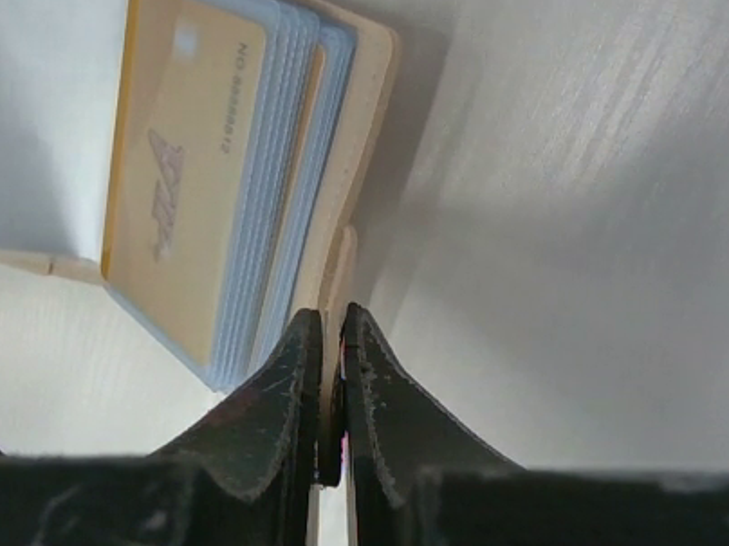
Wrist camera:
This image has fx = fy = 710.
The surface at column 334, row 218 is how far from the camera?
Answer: About 156 millimeters
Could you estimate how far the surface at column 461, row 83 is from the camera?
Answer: About 149 millimeters
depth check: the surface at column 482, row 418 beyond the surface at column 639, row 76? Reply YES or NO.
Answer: YES
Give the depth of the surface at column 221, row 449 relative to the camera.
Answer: About 79 millimeters
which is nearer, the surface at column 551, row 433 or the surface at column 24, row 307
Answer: The surface at column 551, row 433
